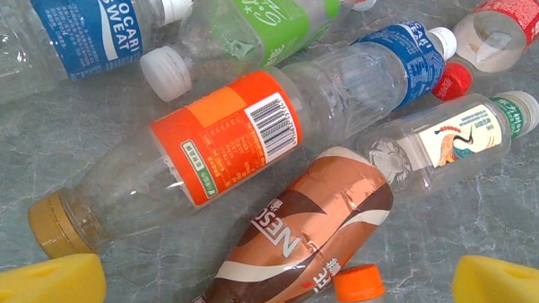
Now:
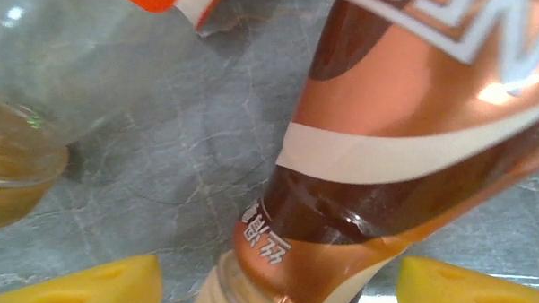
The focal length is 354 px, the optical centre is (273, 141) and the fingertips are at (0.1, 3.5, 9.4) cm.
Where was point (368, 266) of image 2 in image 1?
out of view
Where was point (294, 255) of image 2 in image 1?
out of view
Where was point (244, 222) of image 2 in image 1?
[193, 301]
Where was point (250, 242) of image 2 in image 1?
out of view
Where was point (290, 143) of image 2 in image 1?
[221, 267]
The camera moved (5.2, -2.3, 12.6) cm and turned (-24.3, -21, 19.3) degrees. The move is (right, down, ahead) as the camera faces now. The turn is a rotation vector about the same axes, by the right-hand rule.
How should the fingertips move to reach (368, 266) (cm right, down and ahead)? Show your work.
In image 1: out of view, so can't triangulate
Depth ≈ 7.2 cm
Right of the camera = (x − centre x) × depth / focal length = (368 − 273) × 7.2 / 354 = 1.9 cm
Down from the camera = (y − centre y) × depth / focal length = (266 − 141) × 7.2 / 354 = 2.5 cm
Offset = (right, down, depth) − fingertips = (1.9, 2.5, 7.2) − (0.1, 3.5, 9.4) = (1.8, -1.0, -2.2) cm
Would the fingertips close on that exact spot? maybe
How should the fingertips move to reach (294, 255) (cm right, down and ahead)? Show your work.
In image 1: out of view, so can't triangulate
Depth ≈ 7.4 cm
Right of the camera = (x − centre x) × depth / focal length = (294 − 273) × 7.4 / 354 = 0.4 cm
Down from the camera = (y − centre y) × depth / focal length = (255 − 141) × 7.4 / 354 = 2.4 cm
Offset = (right, down, depth) − fingertips = (0.4, 2.4, 7.4) − (0.1, 3.5, 9.4) = (0.3, -1.1, -2.0) cm
Would the fingertips close on that exact spot? maybe
